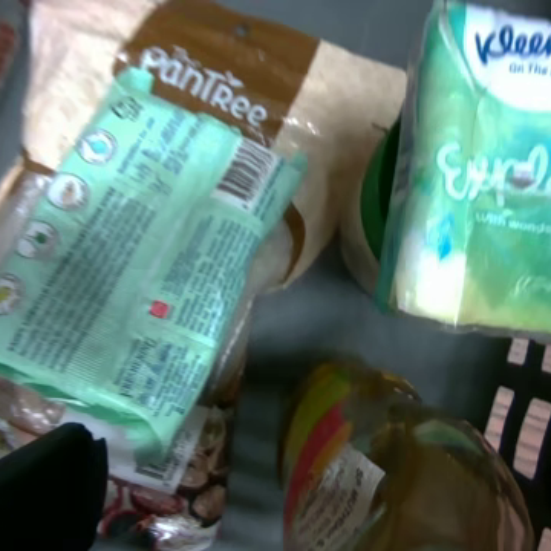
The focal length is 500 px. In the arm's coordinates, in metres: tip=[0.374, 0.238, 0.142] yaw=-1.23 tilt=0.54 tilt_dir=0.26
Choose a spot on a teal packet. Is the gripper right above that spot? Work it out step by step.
Teal packet: at (95, 323)
Going straight down, the gripper lands at: (294, 378)
Offset right in the image ≈ -0.063 m
Offset up in the image ≈ 0.023 m
Image right, in the arm's axes = (cos(yaw), sin(yaw)) = (cos(-1.23), sin(-1.23)) = (0.334, -0.942)
Image up, in the arm's axes = (-sin(yaw), cos(yaw)) = (0.942, 0.334)
Move = offset right × image right + offset up × image up = -0.063 × (0.334, -0.942) + 0.023 × (0.942, 0.334) = (0.001, 0.067) m
Goal = tip + move = (0.374, 0.238) + (0.001, 0.067) = (0.375, 0.305) m
Distance to move = √(0.001² + 0.067²) = 0.067 m
Lined up (within 0.02 m)? 0.067 ≥ 0.02, so no
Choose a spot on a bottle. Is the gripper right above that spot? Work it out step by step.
Bottle: at (397, 479)
Going straight down, the gripper lands at: (294, 378)
Offset right in the image ≈ 0.017 m
Offset up in the image ≈ -0.005 m
Image right, in the arm's axes = (cos(yaw), sin(yaw)) = (cos(-1.23), sin(-1.23)) = (0.334, -0.942)
Image up, in the arm's axes = (-sin(yaw), cos(yaw)) = (0.942, 0.334)
Move = offset right × image right + offset up × image up = 0.017 × (0.334, -0.942) + (-0.005) × (0.942, 0.334) = (0.001, -0.018) m
Goal = tip + move = (0.374, 0.238) + (0.001, -0.018) = (0.375, 0.220) m
Distance to move = √(0.001² + (-0.018)²) = 0.018 m
Lined up (within 0.02 m)? 0.018 < 0.02, so yes
